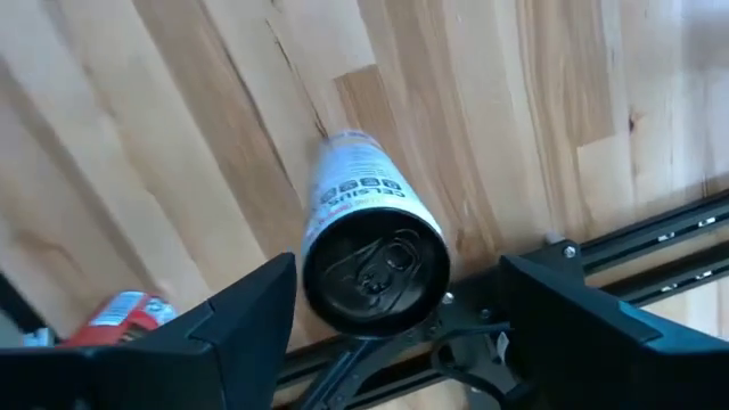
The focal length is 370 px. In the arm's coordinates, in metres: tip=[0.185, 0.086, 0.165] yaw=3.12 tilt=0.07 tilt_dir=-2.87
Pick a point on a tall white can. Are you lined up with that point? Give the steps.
Tall white can: pixel (370, 244)
Spot straight below the gripper: (396, 234)
Error right in the image ≈ -0.009 m
Error up in the image ≈ -0.003 m
Image right, in the arm's axes = (cos(yaw), sin(yaw)) = (cos(3.12), sin(3.12)) = (-1.000, 0.022)
Image up, in the arm's axes = (-sin(yaw), cos(yaw)) = (-0.022, -1.000)
Move = error right × image right + error up × image up = -0.009 × (-1.000, 0.022) + (-0.003) × (-0.022, -1.000) = (0.009, 0.003) m
Goal = tip + move = (0.185, 0.086) + (0.009, 0.003) = (0.194, 0.089) m
Length of the move = √(0.009² + 0.003²) = 0.009 m
Lined up (within 0.02 m)? 0.009 < 0.02, so yes
